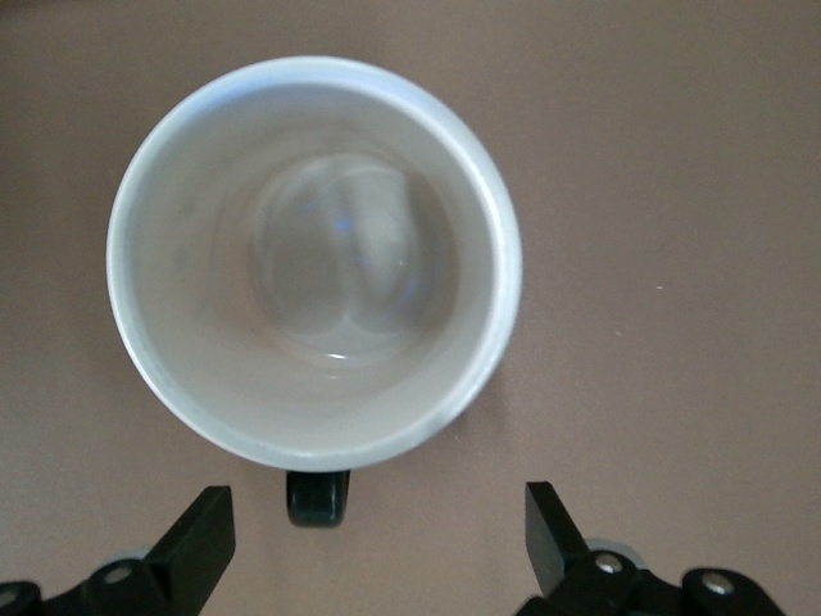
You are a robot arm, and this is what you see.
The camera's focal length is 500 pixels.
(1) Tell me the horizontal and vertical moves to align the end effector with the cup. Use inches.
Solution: left: 1.1 inches; up: 3.0 inches
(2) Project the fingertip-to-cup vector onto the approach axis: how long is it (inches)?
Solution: 1.7 inches
